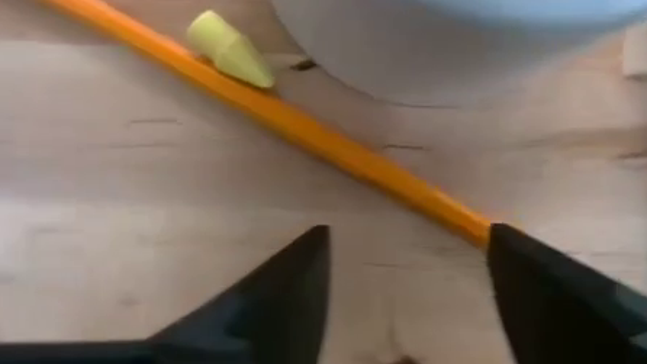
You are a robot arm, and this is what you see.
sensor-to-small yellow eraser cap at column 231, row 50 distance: 12.6 centimetres
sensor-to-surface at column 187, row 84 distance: 13.0 centimetres
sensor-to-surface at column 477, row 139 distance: 12.6 centimetres
